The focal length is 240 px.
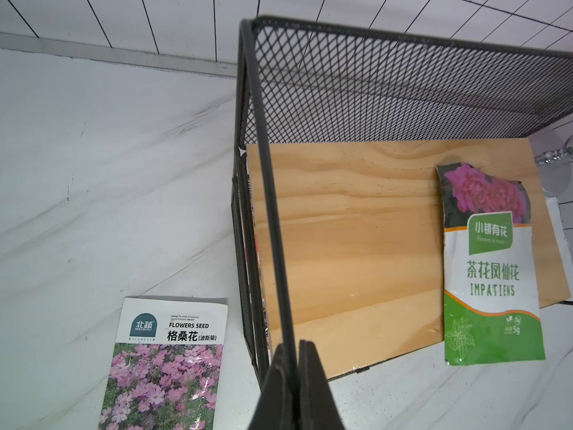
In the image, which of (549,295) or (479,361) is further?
(549,295)

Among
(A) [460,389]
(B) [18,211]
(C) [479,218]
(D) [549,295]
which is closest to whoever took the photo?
(C) [479,218]

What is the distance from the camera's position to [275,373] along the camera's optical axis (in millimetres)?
69

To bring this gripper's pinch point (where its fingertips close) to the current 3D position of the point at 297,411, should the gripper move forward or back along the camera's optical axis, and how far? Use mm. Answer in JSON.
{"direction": "back", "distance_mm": 33}

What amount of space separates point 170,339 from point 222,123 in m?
0.26

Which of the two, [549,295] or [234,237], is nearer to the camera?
[549,295]

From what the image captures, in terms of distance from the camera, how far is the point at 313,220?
165 mm

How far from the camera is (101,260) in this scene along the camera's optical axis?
0.26 metres

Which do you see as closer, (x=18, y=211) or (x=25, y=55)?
(x=18, y=211)

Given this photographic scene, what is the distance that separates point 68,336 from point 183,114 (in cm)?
26.8

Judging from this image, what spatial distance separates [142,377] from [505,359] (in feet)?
1.10

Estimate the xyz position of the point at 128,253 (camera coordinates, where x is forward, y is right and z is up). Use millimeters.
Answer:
(272, -181, -42)

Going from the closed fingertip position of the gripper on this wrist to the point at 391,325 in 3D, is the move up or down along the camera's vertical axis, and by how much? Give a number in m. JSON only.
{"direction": "down", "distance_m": 0.022}

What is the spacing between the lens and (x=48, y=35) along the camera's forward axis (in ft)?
0.95

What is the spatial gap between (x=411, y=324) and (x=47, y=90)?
1.435ft

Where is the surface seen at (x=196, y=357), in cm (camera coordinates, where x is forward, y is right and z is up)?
(27.5, -10.4, -15.3)

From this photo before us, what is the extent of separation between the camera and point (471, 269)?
186 mm

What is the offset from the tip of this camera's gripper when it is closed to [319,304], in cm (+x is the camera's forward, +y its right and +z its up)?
(6.2, 2.3, -0.4)

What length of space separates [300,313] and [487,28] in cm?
47.1

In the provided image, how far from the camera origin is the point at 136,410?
9.89 inches

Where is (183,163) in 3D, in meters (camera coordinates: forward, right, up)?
(0.306, -0.133, 0.062)

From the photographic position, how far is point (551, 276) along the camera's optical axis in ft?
0.69

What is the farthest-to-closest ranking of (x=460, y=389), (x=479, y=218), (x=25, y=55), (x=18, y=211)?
(x=460, y=389), (x=25, y=55), (x=18, y=211), (x=479, y=218)

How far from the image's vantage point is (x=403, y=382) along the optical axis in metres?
0.35

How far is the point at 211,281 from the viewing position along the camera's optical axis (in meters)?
0.29

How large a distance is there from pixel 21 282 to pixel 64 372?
0.10 metres

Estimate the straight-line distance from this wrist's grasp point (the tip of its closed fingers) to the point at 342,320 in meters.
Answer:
0.08
